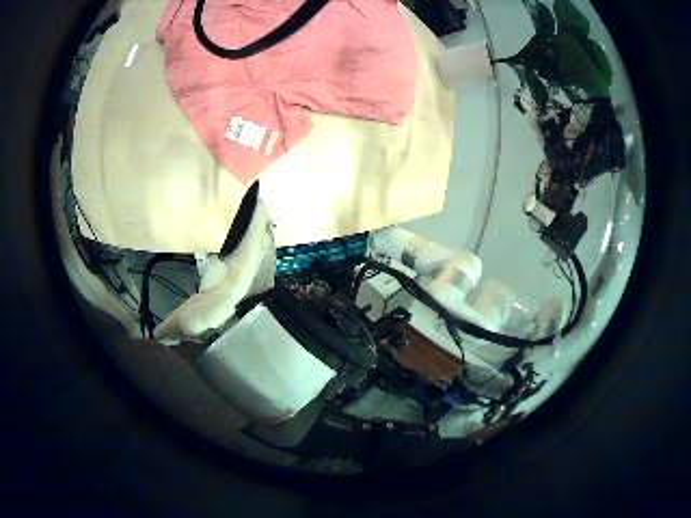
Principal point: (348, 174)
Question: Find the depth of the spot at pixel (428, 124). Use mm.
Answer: That's 538 mm.

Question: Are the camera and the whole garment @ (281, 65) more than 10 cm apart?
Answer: yes

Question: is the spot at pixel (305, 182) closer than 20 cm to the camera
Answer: no

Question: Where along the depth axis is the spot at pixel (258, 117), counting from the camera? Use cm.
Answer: The camera is 24.0 cm from the spot at pixel (258, 117).

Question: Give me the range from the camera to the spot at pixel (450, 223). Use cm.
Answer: About 102.8 cm.

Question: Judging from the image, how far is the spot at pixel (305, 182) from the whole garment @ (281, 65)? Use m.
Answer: Around 0.218 m, point to point.

